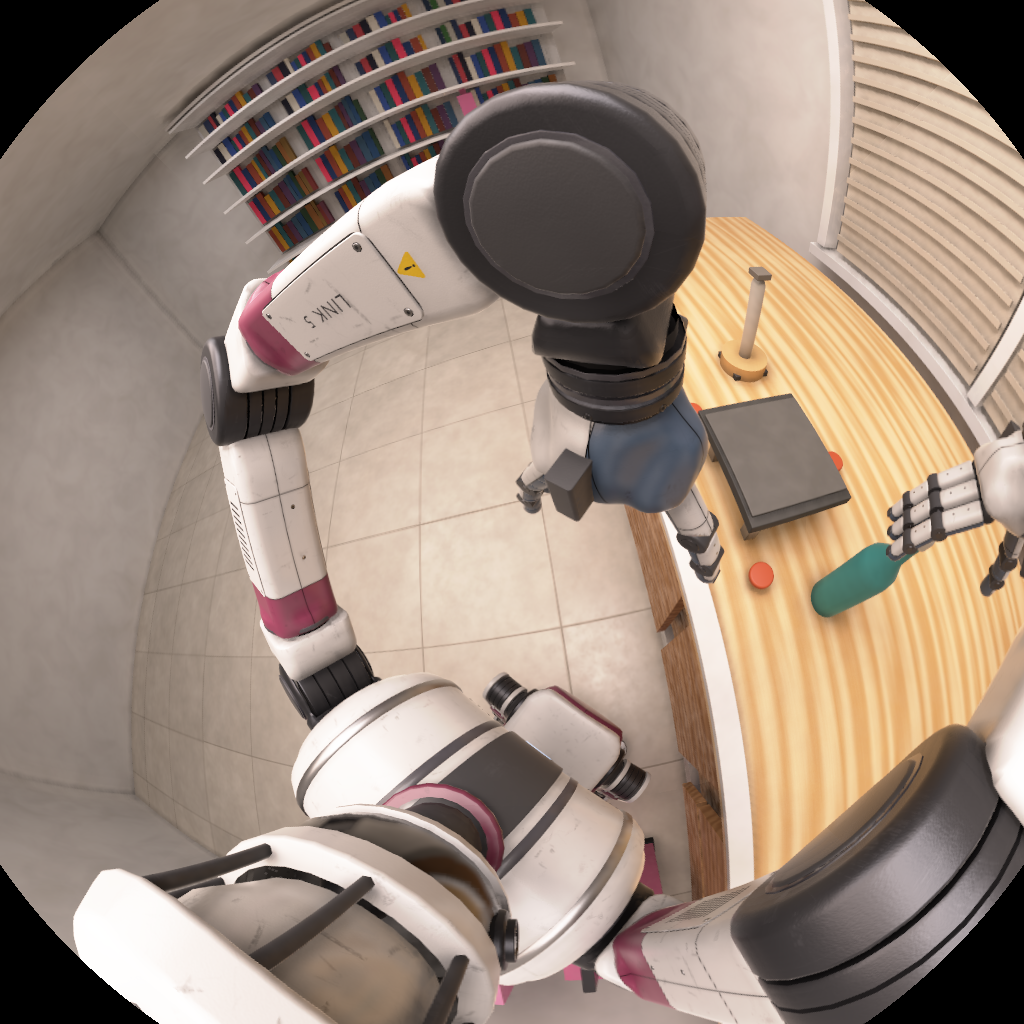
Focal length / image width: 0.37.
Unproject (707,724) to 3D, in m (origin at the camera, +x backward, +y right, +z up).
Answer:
(-0.571, 0.375, -0.408)

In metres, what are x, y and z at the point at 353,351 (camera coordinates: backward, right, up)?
(-2.829, -1.365, 1.383)

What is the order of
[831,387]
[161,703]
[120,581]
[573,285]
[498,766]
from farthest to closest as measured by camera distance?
[120,581]
[161,703]
[831,387]
[498,766]
[573,285]

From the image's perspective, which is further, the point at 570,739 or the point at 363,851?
the point at 570,739

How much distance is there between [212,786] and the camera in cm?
137.2

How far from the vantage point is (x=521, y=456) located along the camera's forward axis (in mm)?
1817

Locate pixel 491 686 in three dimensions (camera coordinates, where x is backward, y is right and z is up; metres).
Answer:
(-0.888, -0.053, -0.447)

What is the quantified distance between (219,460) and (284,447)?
3.661 m

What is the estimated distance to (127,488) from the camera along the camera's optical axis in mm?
2395

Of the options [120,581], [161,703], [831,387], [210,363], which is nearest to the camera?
[210,363]

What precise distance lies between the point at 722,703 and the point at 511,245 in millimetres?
580

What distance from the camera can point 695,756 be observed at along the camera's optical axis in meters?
0.688

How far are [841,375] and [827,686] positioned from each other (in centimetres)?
70.8

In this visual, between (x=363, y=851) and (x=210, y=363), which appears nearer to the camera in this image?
(x=363, y=851)

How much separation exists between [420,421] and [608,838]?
2.173 metres

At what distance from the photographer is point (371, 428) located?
224.6 cm

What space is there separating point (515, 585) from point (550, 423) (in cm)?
139.4

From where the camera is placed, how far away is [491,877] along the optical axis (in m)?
0.116

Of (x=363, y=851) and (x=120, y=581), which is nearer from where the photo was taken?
(x=363, y=851)

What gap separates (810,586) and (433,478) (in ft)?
5.637

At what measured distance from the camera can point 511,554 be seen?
62.89 inches

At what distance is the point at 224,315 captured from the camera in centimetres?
325.3

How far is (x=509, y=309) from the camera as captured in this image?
2.462 metres
